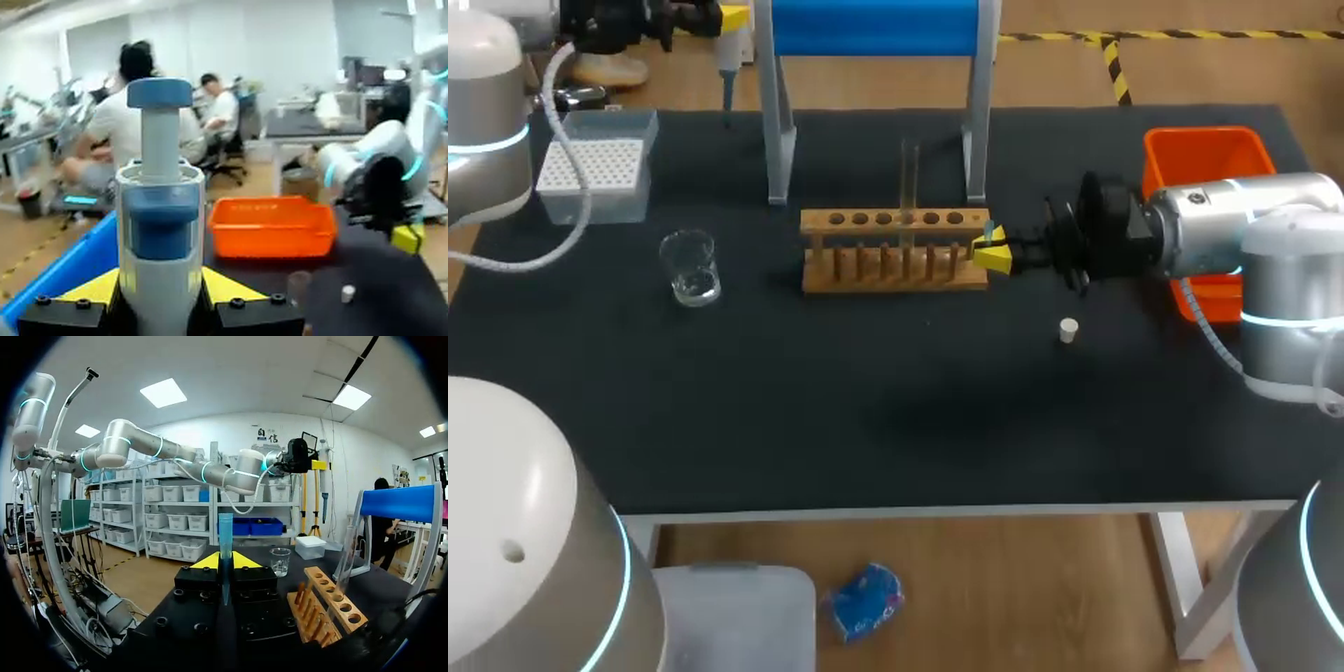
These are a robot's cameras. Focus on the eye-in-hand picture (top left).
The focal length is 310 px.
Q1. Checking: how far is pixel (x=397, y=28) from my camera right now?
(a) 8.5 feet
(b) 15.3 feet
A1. b

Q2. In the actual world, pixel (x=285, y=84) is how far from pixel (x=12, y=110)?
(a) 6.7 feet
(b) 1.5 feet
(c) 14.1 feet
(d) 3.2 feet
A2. c

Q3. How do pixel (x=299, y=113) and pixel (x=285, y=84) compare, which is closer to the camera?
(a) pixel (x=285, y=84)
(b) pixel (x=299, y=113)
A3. b

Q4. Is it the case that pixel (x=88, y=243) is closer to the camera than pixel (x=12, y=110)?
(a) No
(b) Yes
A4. b

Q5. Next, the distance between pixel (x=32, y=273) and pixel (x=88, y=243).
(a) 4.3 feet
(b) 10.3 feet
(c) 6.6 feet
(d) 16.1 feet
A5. c

